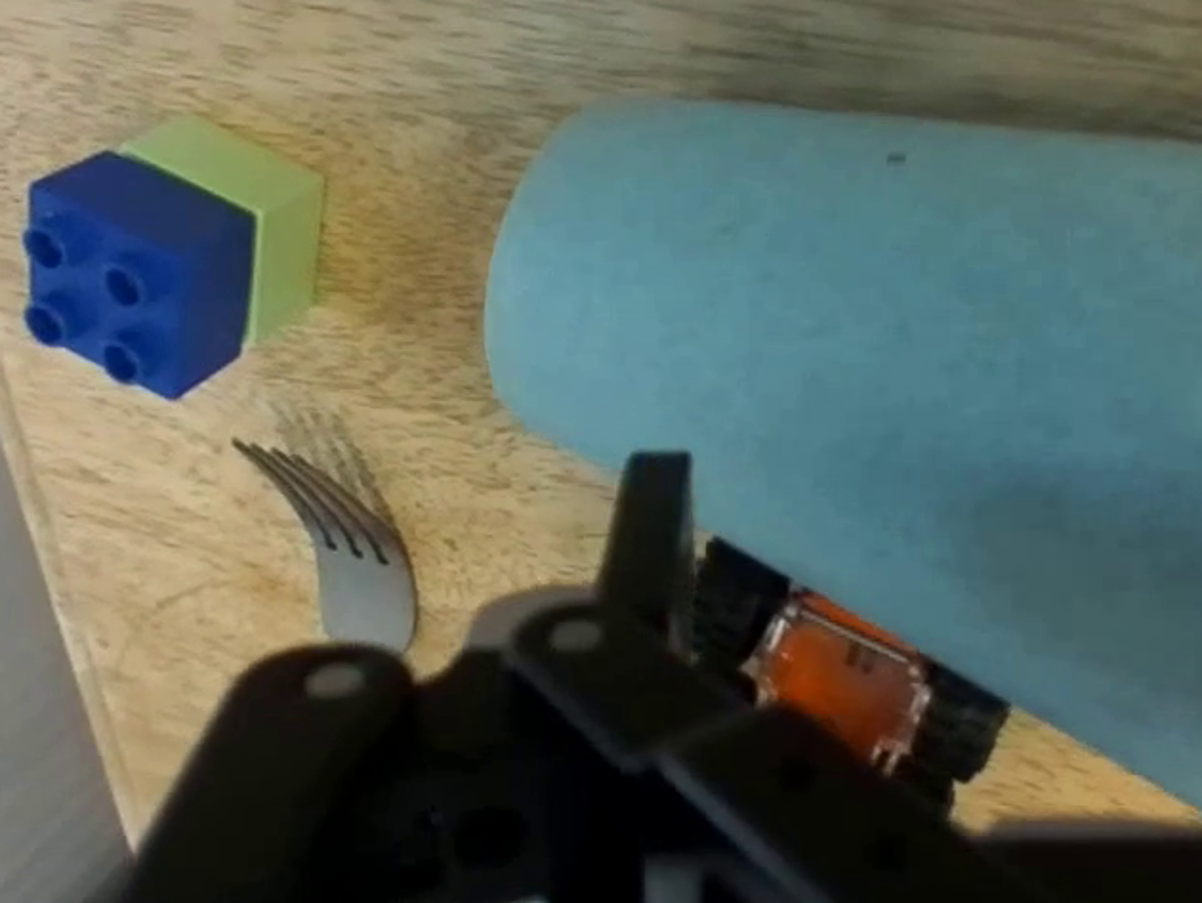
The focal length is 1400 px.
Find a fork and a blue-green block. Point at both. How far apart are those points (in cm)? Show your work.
Fork: pixel (365, 579), depth ≈ 30.6 cm
Blue-green block: pixel (149, 268), depth ≈ 23.5 cm
Gap across the image ≈ 6.6 cm
Depth gap = 30.6 - 23.5 = 7.1 cm
Distance = √(gap across the image² + depth gap²) = √(6.6² + 7.1²) = 9.7 cm
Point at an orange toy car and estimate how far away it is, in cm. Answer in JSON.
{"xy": [846, 686], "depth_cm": 21.7}
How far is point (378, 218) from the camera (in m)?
0.260
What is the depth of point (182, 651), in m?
0.351
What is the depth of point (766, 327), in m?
0.167
